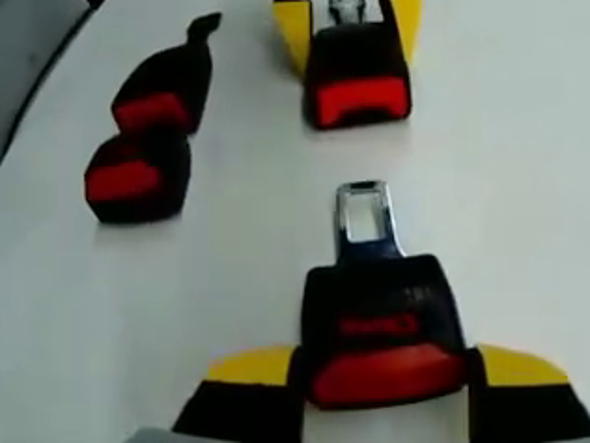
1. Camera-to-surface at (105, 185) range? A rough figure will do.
0.17m.
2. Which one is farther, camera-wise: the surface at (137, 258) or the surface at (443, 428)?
The surface at (137, 258).
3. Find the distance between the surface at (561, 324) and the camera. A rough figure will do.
0.12m.
